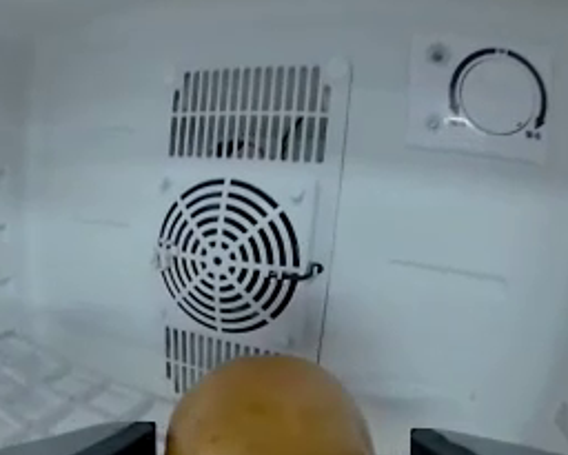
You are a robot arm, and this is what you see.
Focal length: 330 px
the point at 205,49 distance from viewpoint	158 millimetres
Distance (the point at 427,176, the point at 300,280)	69 millimetres
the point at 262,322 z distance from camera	150 millimetres
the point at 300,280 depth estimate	146 millimetres
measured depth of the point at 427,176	133 millimetres
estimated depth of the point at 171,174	165 millimetres
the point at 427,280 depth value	133 millimetres
